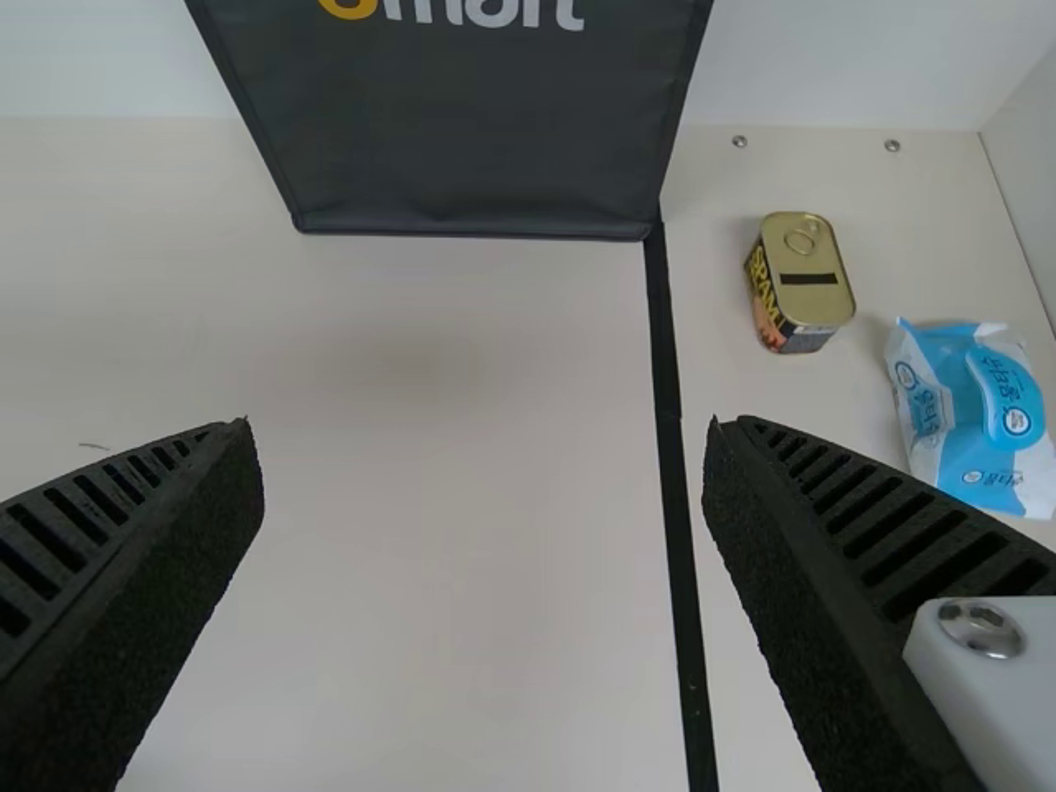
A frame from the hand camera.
Input: If the camera swivels sideways, in which direction, left or right, is the small tin at (794, 268) lost before it is ever centred?
1. right 2. left
Output: 2. left
Input: Seen from the camera, is the motion left or right when the hand shifts sideways from where the blue-white packet at (969, 403) is to where the black strip at (698, 735) is?
1. right 2. left
Output: 2. left
Input: Moving the small tin at (794, 268) which way, left or right, would make it more off-centre in the picture?
1. left 2. right
Output: 2. right
Input: If this photo were cut into a left photo and a right photo, which one, left or right, would the blue-white packet at (969, 403) mostly fit into?
1. left 2. right
Output: 2. right
Input: To centre the black strip at (698, 735), which direction would be productive to pan, left or right?
1. right 2. left
Output: 1. right
